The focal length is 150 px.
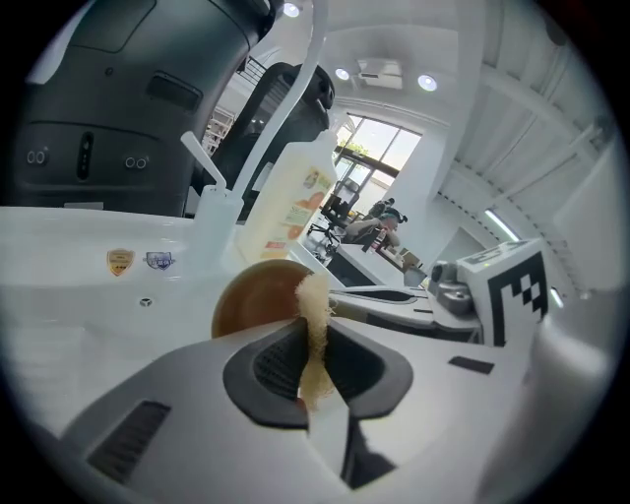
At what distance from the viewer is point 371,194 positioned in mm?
4704

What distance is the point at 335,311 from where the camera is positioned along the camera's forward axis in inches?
5.15

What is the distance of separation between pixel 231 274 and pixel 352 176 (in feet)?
18.818

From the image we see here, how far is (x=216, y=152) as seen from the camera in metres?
0.489

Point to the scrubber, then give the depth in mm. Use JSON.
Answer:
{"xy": [315, 316], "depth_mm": 92}

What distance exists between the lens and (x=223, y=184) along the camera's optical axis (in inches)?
6.17

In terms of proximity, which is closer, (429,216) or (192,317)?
(192,317)

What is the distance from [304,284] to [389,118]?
646.2 cm

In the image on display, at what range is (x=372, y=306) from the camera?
0.110 m

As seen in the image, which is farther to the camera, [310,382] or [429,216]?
[429,216]

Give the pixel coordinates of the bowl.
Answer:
(251, 300)

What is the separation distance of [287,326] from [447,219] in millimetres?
5086

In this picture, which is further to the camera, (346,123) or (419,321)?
(346,123)

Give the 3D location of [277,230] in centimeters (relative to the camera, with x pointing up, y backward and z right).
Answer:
(2.8, -23.9, -5.9)

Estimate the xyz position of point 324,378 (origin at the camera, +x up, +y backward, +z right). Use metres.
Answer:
(-0.102, -0.093, 0.009)

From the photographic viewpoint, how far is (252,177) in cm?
60.5

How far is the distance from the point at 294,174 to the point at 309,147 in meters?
0.051

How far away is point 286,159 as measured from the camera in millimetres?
206

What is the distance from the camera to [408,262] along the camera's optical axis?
3913mm
